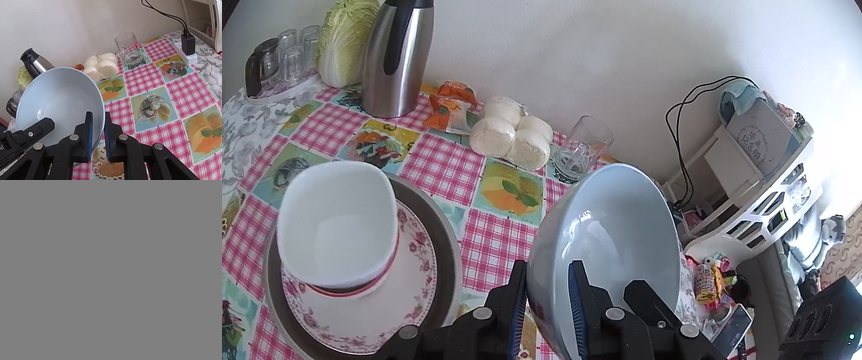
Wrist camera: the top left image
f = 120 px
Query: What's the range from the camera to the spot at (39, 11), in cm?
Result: 40.0 cm
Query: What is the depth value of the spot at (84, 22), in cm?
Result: 48.6 cm
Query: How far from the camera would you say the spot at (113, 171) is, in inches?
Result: 9.0 in
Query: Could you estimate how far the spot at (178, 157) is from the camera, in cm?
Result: 19.1 cm
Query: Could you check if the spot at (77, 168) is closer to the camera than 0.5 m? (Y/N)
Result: Y
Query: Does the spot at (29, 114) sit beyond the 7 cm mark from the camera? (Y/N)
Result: Y
